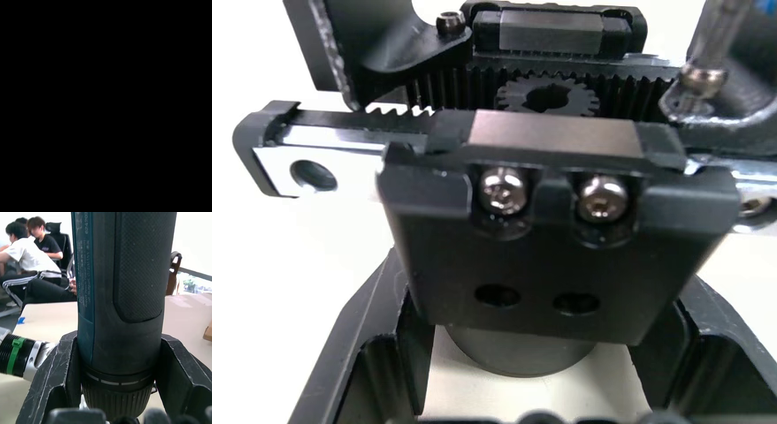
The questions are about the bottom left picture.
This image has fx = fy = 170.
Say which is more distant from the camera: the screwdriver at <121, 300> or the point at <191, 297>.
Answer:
the point at <191, 297>
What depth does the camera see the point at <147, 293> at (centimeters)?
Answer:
~6.0 centimeters
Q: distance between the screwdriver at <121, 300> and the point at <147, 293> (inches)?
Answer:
~0.4 inches
